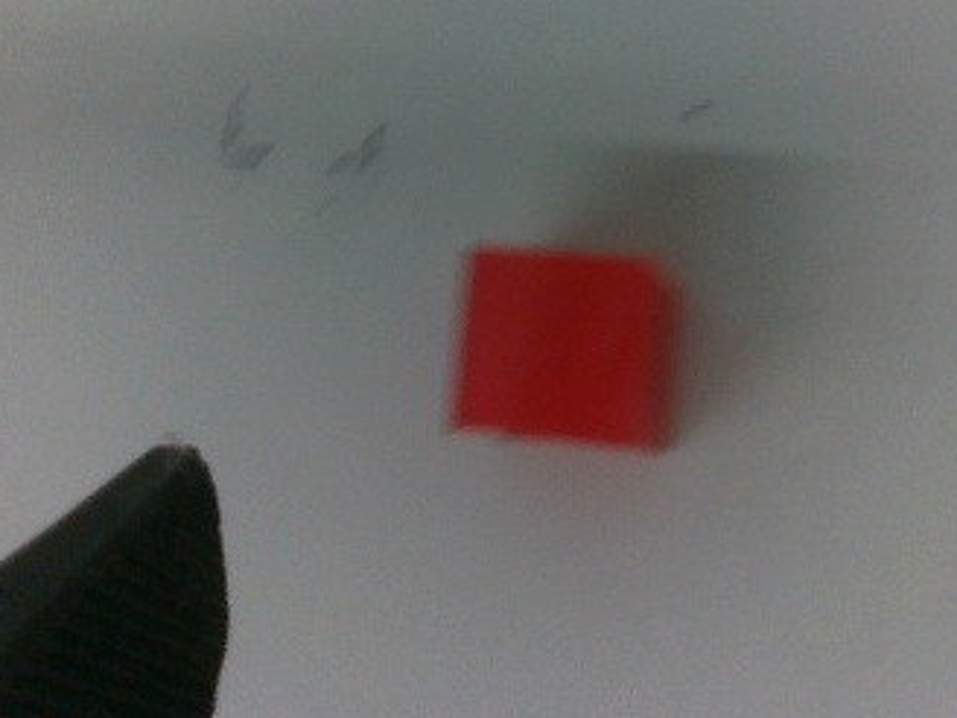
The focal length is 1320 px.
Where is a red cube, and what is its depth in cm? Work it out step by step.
Position in the image: (561, 348)
Edges: (559, 441), (576, 252)
Size in pixels = sqrt((576 - 559)^2 + (441 - 252)^2) = 190 px
Real size ≈ 4.8 cm
Depth = focal length * real size / size in pixels = 1320 * 4.8 / 190 = 33.3 cm
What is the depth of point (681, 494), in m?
0.37
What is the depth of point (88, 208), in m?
0.44
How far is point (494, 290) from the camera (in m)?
0.34
